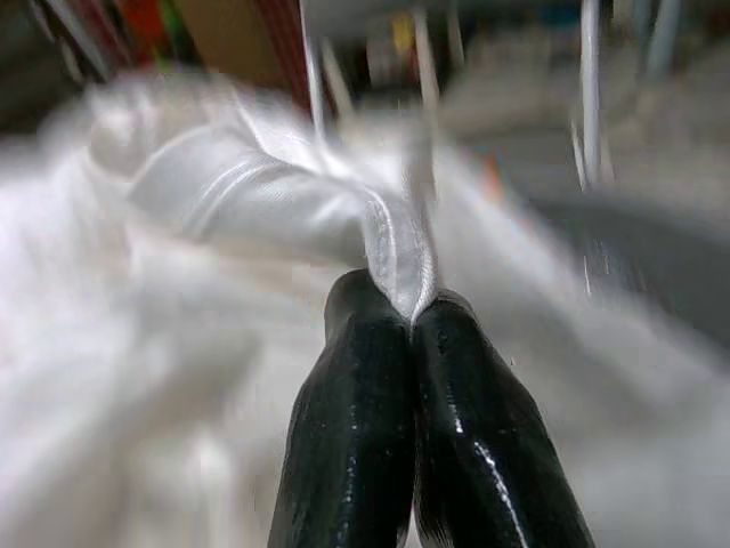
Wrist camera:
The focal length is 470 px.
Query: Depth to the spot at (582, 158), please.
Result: Close to 0.637m.
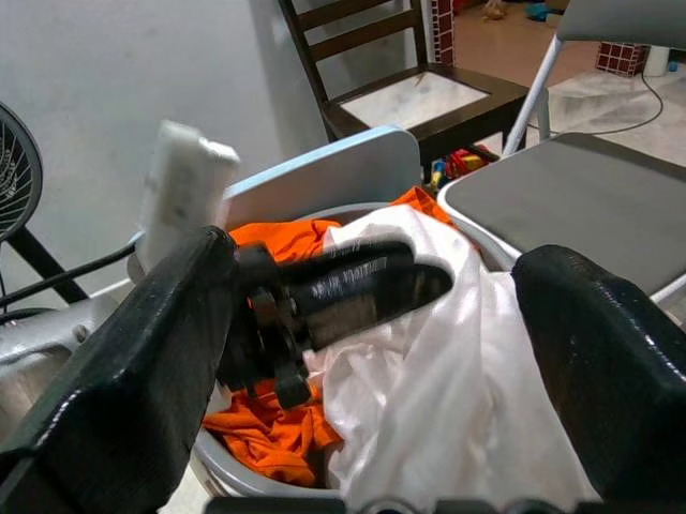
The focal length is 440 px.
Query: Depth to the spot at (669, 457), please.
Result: Close to 0.060m.
